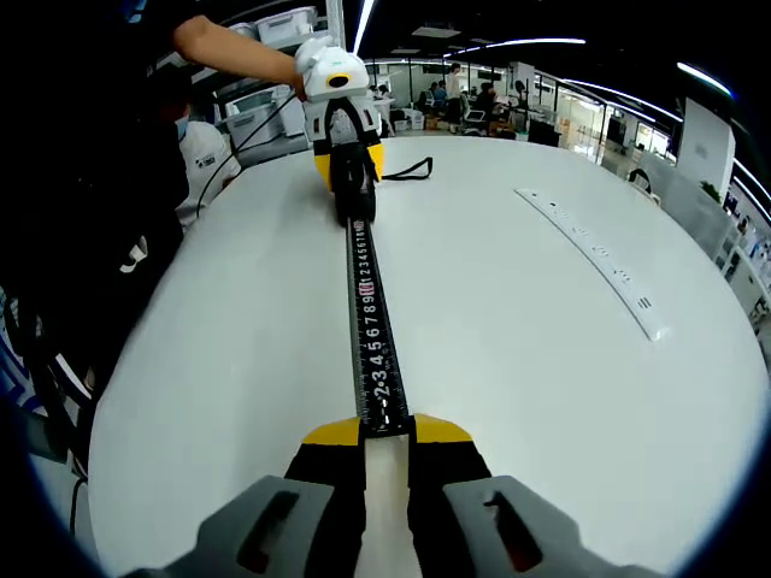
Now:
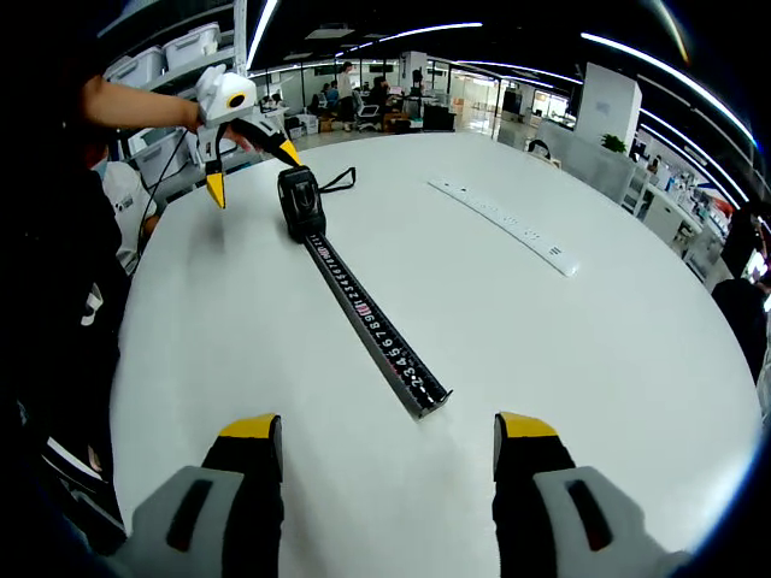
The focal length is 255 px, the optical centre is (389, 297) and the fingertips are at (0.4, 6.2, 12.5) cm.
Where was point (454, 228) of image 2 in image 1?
[531, 246]
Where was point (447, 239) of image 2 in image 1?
[518, 257]
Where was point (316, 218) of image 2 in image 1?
[363, 199]
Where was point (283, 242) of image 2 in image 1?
[329, 224]
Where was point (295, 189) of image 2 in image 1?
[344, 163]
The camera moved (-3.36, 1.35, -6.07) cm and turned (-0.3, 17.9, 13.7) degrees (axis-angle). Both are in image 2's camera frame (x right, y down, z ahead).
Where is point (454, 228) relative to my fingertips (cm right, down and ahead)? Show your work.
In image 1: (531, 246)
Lens distortion: too large to triangulate
Depth ≈ 32.7 cm
Right of the camera ≈ 8.7 cm
Down from the camera ≈ -9.3 cm
From the fingertips = (right, down, depth) - fingertips = (8.7, -9.3, 32.7) - (0.4, 6.2, 12.5) = (8.3, -15.5, 20.2) cm
Is that point where the fingertips would close? no
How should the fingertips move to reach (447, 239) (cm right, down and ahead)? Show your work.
In image 1: (518, 257)
Lens distortion: too large to triangulate
Depth ≈ 30.9 cm
Right of the camera ≈ 7.3 cm
Down from the camera ≈ -7.3 cm
From the fingertips = (right, down, depth) - fingertips = (7.3, -7.3, 30.9) - (0.4, 6.2, 12.5) = (6.9, -13.5, 18.4) cm
Is that point where the fingertips would close? no
